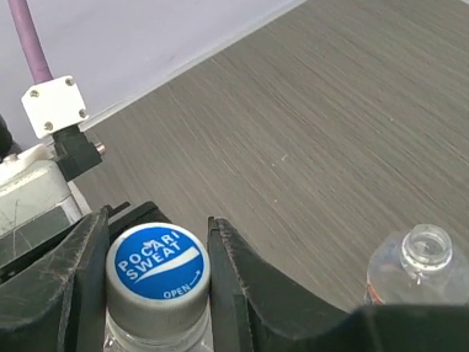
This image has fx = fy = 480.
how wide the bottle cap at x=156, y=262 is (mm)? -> 26
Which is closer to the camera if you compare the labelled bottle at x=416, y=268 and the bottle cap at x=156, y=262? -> bottle cap
